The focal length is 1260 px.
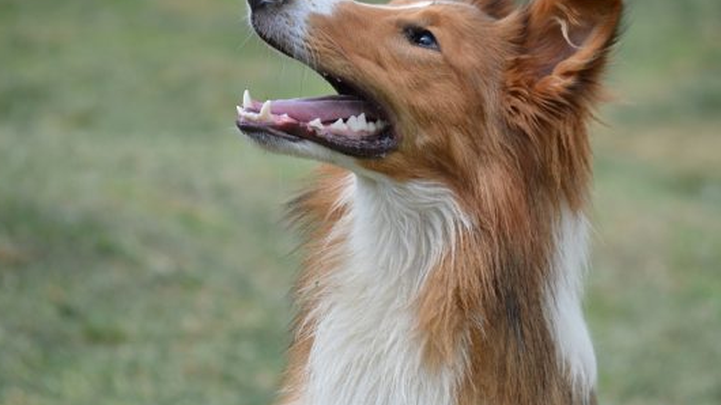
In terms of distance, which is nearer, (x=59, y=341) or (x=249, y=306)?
(x=59, y=341)

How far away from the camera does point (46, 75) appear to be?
1428 cm

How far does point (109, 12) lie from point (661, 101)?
7.70m

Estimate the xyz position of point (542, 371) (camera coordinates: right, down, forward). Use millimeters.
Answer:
(587, 548, 4089)

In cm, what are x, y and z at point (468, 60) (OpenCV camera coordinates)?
(36, -47, 420)

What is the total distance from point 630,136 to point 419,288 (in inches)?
506

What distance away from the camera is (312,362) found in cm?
424

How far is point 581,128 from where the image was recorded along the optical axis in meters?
4.18

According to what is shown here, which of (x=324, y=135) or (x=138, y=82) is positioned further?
(x=138, y=82)

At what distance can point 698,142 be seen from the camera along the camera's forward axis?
631 inches

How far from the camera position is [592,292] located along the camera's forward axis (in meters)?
10.2

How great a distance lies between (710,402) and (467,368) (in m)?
4.61

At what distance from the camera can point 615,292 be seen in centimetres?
1022

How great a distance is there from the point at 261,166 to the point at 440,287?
8.10 meters

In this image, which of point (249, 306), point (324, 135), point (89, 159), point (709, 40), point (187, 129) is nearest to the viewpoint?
point (324, 135)

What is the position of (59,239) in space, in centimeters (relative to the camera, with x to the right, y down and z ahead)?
(-201, 25, 843)

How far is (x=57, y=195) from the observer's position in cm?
932

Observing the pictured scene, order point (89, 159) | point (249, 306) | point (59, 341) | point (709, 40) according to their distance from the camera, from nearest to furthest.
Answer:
point (59, 341) → point (249, 306) → point (89, 159) → point (709, 40)

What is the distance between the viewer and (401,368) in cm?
401

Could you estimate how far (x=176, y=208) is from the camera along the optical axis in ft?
32.9

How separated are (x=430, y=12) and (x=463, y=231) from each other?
0.75 metres

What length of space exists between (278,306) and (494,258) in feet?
16.0
